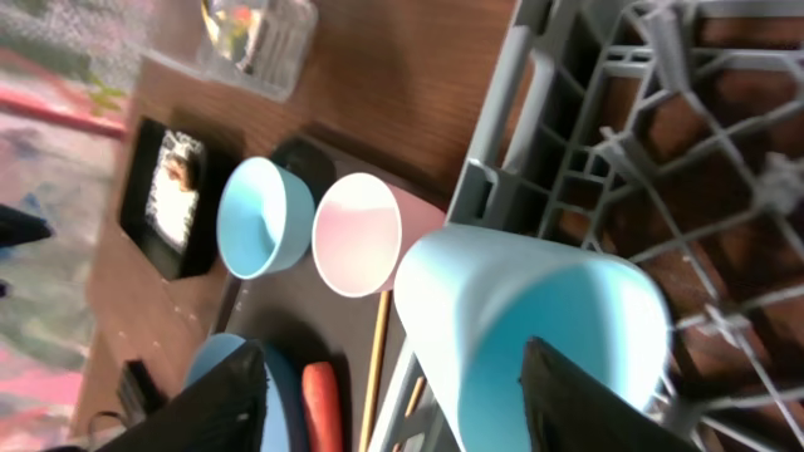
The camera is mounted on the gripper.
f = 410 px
pre-approach fingertip alignment for the orange carrot: 2.7 inches to the left, 7.8 inches down
end effector tip to the pale pink cup at (374, 219) distance: 7.9 inches
required lateral move for the light-blue cup at (266, 211): left
end effector to the light-blue cup at (266, 211) axial: 13.5 inches
